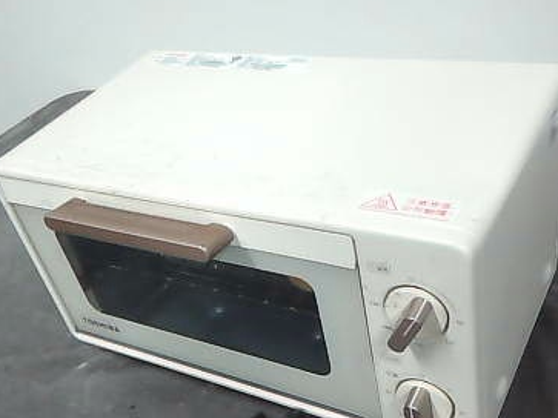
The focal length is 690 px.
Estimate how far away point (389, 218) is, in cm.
36.7
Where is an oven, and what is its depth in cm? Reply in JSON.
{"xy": [294, 240], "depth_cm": 39.5}
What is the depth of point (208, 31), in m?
0.926
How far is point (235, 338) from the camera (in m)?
0.525
